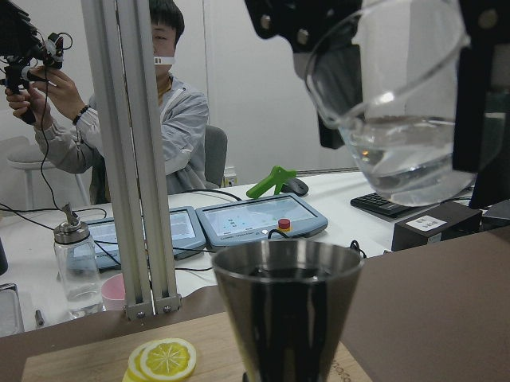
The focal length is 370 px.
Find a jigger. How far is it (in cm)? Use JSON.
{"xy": [288, 290], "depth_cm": 11.9}
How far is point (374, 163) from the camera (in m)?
0.141
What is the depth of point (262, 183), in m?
1.037
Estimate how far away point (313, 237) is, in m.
0.902
